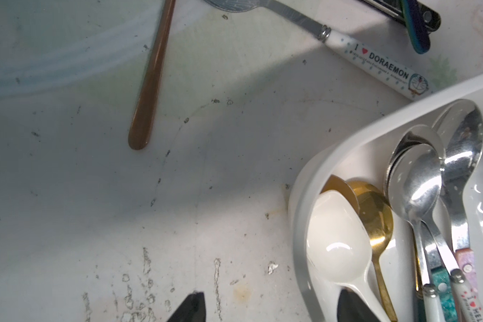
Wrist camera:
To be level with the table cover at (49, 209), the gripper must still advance 5 cm.
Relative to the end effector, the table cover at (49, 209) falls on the left.
